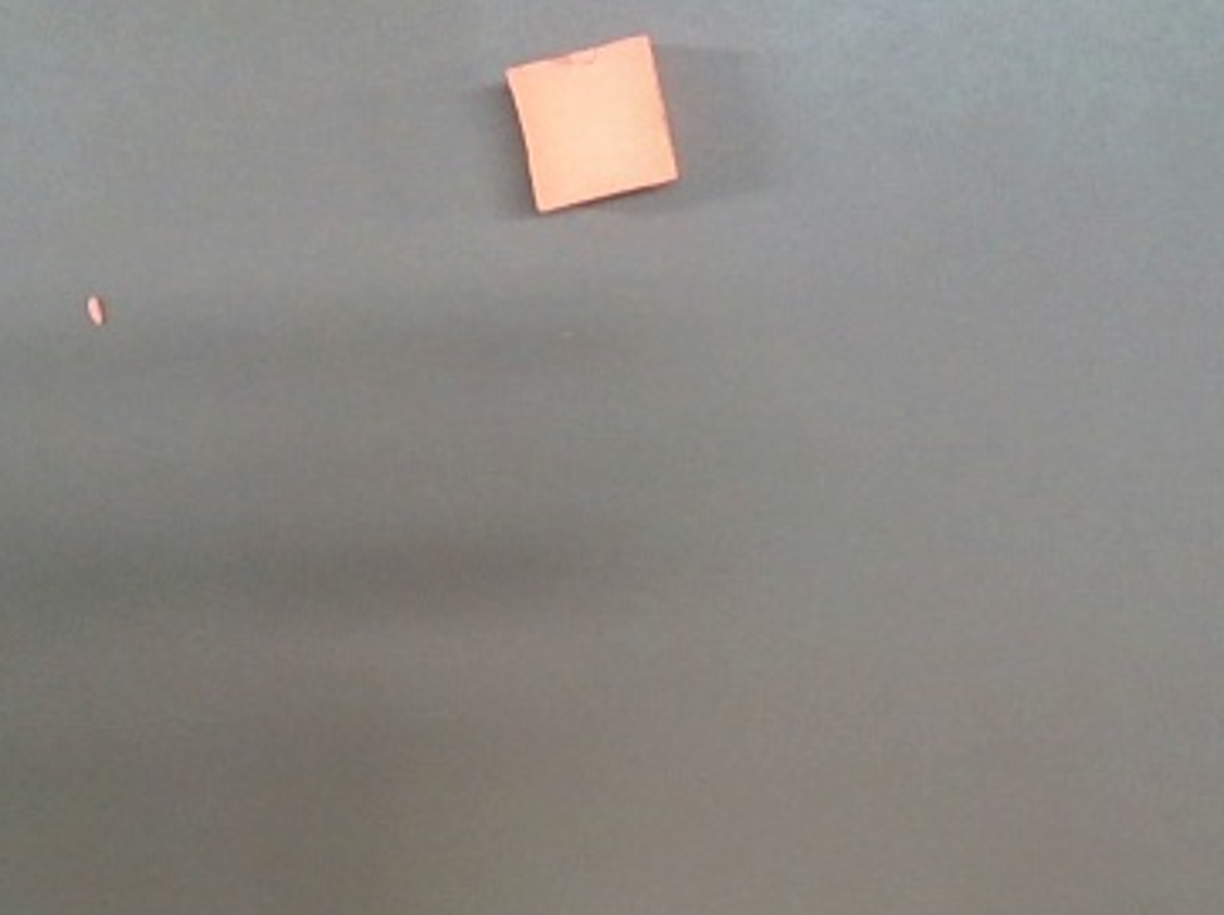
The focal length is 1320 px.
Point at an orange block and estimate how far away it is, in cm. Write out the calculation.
Position in the image: (591, 103)
Edge pixels: (578, 53), (610, 195)
Size in pixels = √((610 − 578)² + (195 − 53)²) = 146 px
True size ≈ 6.4 cm
Depth = focal length × true size / size in pixels = 1320 × 6.4 / 146 = 57.9 cm
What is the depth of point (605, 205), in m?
0.620
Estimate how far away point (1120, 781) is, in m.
0.693
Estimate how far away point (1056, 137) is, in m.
0.599
